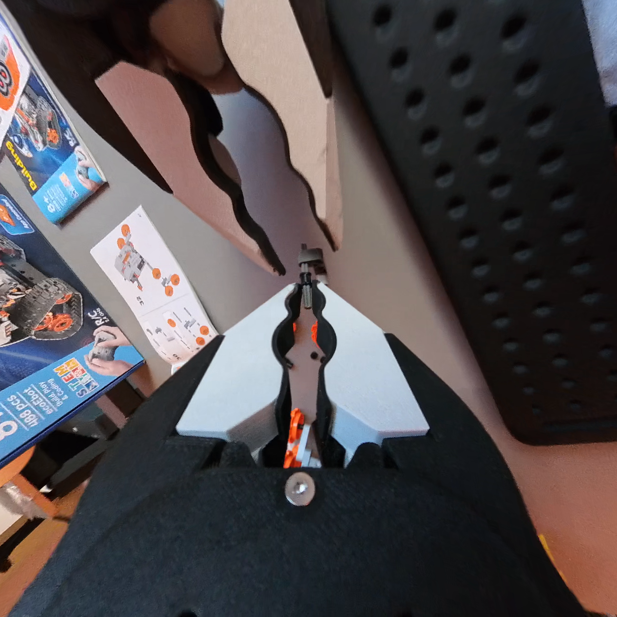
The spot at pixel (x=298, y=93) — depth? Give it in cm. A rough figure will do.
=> I'd estimate 9cm.
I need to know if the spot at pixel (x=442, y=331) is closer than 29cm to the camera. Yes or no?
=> Yes
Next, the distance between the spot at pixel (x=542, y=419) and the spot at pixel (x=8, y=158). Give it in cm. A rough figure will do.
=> roughly 61cm
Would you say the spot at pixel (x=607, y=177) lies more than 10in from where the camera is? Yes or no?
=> No
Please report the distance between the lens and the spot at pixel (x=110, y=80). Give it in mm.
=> The camera is 91mm from the spot at pixel (x=110, y=80).
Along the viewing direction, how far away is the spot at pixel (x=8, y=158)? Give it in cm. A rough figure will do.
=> 31cm or so.
